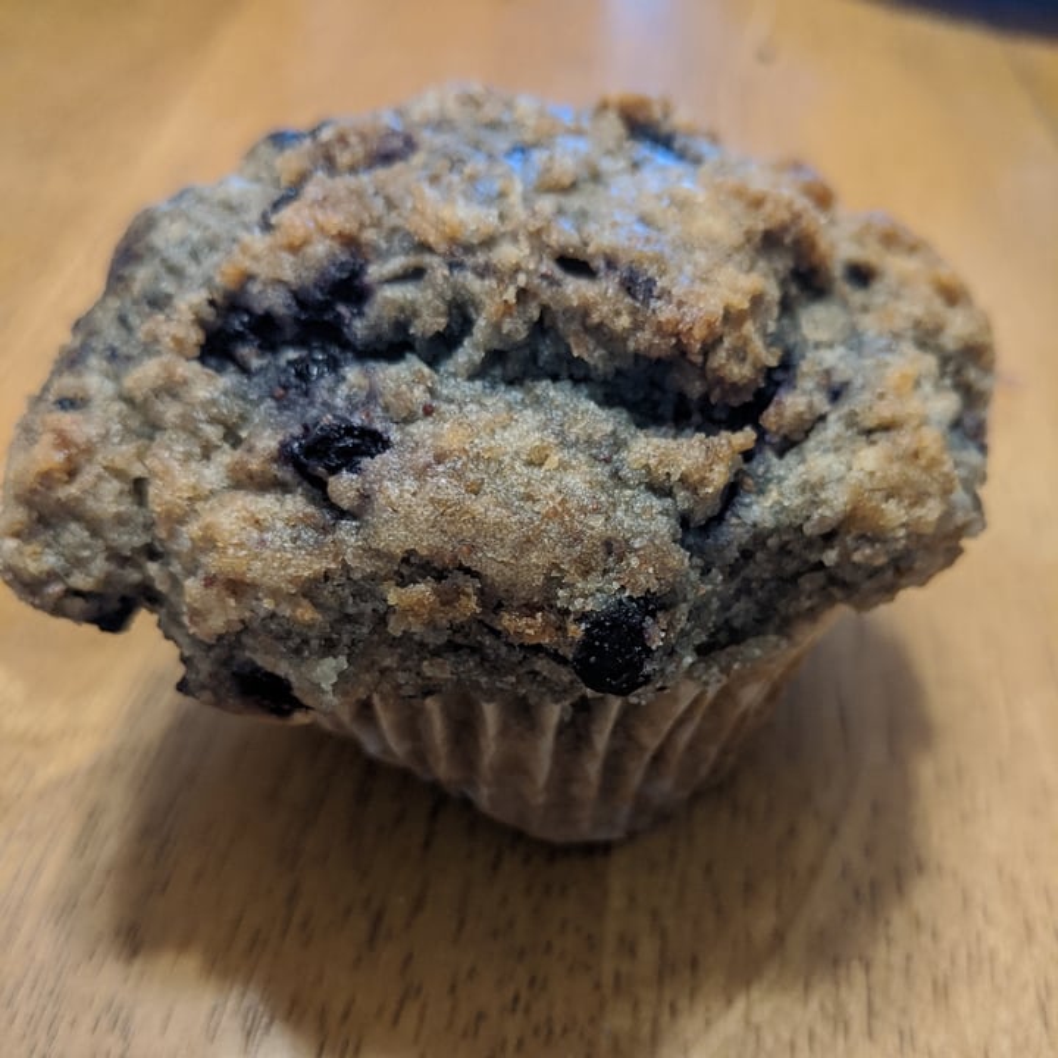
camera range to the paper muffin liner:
20 cm.
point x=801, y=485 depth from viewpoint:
19 cm.
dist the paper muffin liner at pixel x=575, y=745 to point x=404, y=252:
6 cm.
